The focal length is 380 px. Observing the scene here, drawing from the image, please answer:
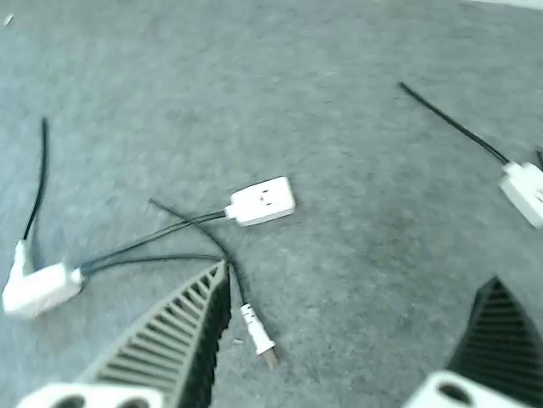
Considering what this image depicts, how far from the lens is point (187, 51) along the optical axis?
0.397 metres

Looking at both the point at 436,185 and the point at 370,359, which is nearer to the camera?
the point at 370,359

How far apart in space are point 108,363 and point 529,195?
0.351 metres

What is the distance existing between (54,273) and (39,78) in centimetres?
21.4

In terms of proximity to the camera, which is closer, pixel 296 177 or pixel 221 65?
pixel 296 177

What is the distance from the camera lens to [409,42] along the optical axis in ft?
1.301

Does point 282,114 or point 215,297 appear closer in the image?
point 215,297

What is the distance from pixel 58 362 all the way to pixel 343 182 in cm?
28.0

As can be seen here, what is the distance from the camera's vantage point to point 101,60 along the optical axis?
395mm

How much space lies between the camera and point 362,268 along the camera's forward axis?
12.75 inches

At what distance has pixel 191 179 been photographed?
353 millimetres

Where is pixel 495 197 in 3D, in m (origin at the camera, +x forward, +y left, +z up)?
(0.342, -0.200, 0.006)

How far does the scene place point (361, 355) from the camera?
0.302 m

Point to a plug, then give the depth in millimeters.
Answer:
(260,331), 295 millimeters

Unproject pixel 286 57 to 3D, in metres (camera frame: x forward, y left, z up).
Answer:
(0.393, -0.017, 0.150)

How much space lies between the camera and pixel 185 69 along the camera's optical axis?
39.0 cm

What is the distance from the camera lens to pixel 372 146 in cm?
36.0

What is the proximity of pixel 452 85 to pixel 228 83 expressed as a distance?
22.2cm
